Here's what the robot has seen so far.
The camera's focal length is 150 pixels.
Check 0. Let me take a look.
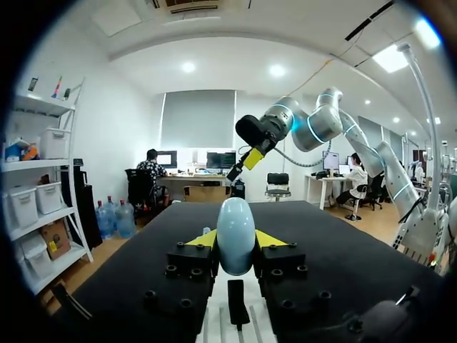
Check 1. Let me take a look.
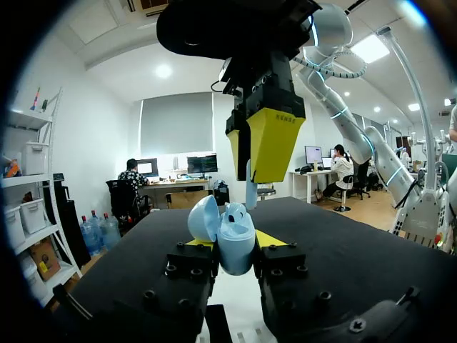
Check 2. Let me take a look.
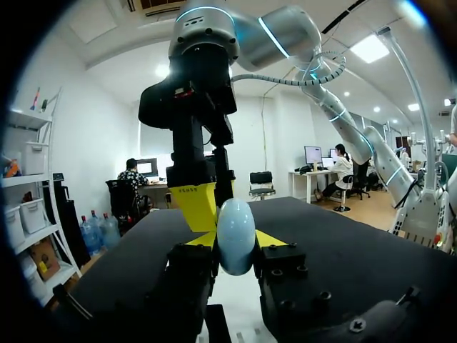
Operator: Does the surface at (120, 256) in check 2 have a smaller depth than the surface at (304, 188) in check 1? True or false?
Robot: True.
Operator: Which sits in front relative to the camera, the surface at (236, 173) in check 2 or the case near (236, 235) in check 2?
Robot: The case near (236, 235) in check 2.
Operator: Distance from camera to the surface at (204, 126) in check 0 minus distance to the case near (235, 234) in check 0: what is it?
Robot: Approximately 9.0ft.
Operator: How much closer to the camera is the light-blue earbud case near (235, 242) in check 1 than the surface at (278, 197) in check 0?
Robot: 6.0ft.
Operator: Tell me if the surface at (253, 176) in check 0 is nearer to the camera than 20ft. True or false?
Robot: True.
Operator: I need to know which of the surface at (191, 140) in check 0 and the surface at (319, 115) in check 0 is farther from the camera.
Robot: The surface at (191, 140) in check 0.
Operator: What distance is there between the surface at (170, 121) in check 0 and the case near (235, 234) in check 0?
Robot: Approximately 10.6ft.
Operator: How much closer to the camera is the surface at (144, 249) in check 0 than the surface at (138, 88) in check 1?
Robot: 5.8ft.
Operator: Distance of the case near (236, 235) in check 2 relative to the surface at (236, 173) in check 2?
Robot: Approximately 9.2ft.
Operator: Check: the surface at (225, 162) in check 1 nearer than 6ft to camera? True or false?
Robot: False.
